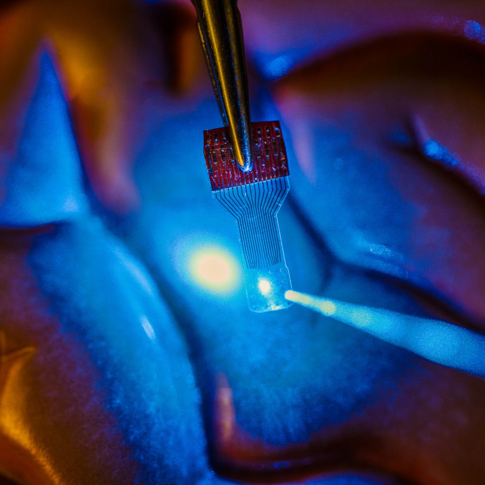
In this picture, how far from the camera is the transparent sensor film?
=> about 0.06 m
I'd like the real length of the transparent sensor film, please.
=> about 0.02 m
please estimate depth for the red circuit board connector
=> about 0.05 m
